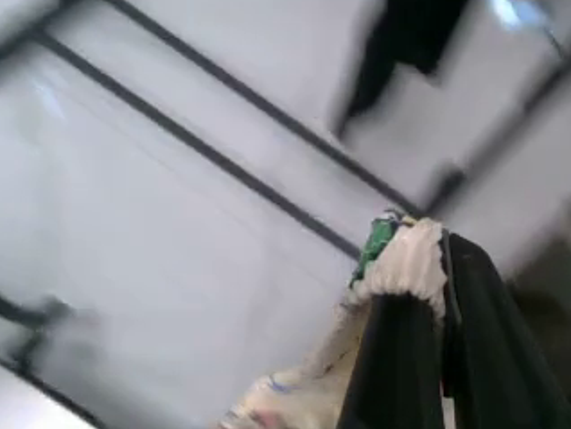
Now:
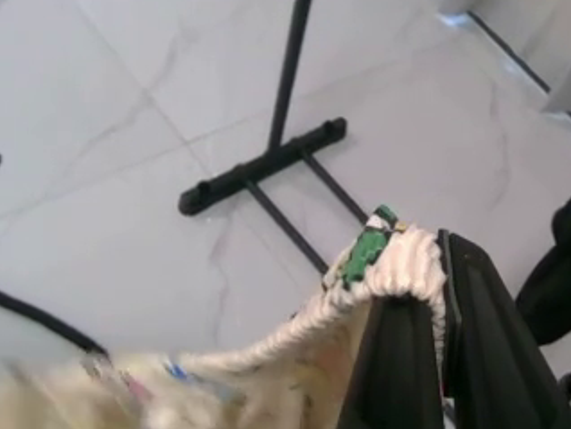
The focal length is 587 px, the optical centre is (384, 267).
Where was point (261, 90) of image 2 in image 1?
out of view
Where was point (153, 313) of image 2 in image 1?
out of view
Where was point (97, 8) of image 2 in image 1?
out of view
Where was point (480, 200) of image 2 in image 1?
[319, 8]
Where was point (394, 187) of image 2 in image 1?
[218, 12]
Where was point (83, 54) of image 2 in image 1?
out of view
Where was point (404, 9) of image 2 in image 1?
out of view
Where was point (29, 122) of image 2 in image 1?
out of view
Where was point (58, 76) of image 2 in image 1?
out of view
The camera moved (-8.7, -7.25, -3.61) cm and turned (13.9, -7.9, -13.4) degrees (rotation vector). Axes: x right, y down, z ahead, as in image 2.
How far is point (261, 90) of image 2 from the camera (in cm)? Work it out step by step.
Same point in image 1: out of view, so can't triangulate
Depth by eye ≈ 126.4 cm
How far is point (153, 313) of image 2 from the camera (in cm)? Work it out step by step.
Same point in image 1: out of view, so can't triangulate
Depth by eye ≈ 97.6 cm
